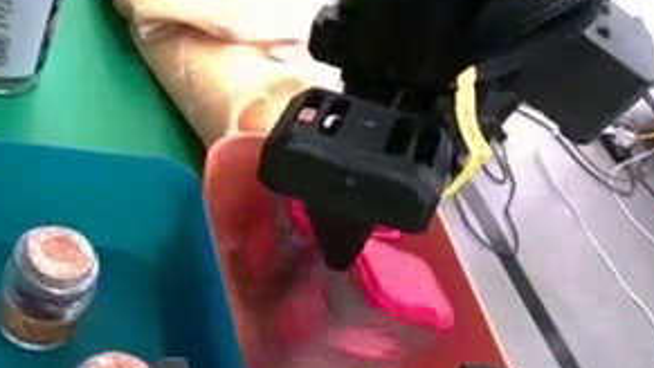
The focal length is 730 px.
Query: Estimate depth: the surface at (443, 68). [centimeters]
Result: Around 26.3 centimeters.
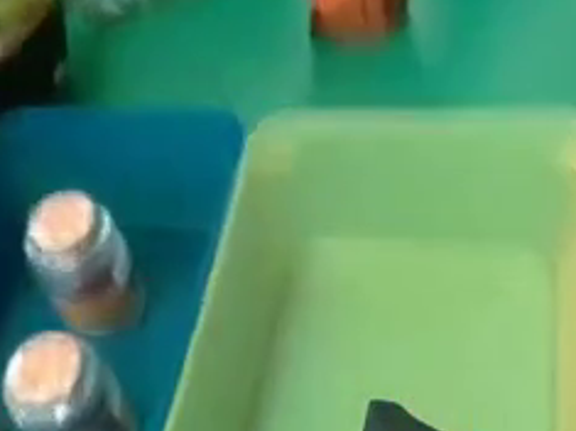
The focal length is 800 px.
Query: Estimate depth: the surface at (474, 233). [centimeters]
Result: Around 36.8 centimeters.
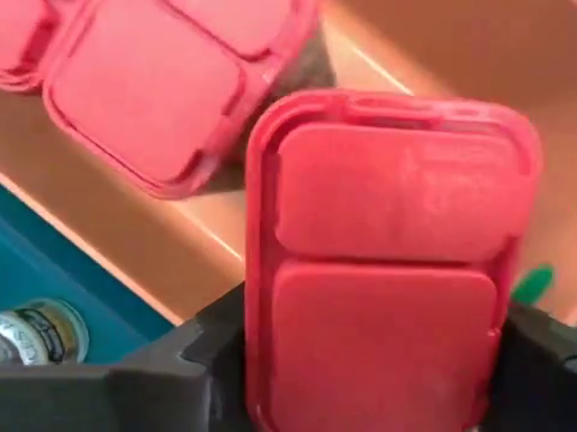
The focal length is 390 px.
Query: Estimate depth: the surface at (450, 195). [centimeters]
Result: Around 5.9 centimeters.
